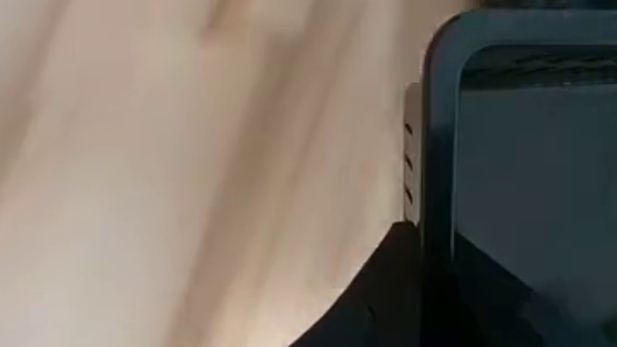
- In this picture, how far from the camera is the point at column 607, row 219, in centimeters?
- About 14.2 centimeters from the camera.
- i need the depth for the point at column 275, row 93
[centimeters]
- 36.6 centimeters, roughly.
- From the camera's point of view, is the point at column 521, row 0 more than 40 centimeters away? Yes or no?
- no
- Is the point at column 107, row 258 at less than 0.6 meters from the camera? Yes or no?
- yes
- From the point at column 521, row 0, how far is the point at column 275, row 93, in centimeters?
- That's roughly 18.6 centimeters.
